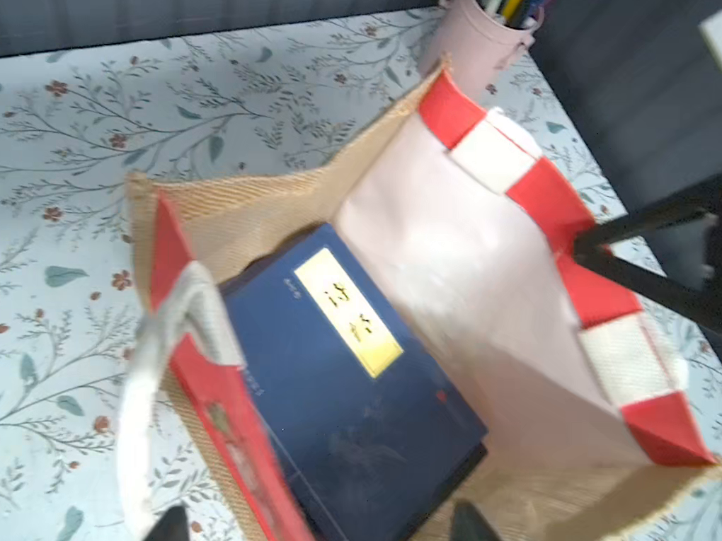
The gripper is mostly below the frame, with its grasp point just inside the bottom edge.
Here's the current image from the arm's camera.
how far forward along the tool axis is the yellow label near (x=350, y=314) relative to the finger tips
22.5 cm in the pointing direction.

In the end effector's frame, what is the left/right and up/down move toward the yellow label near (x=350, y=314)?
Move the gripper 2.4 cm to the right and 10.0 cm down.

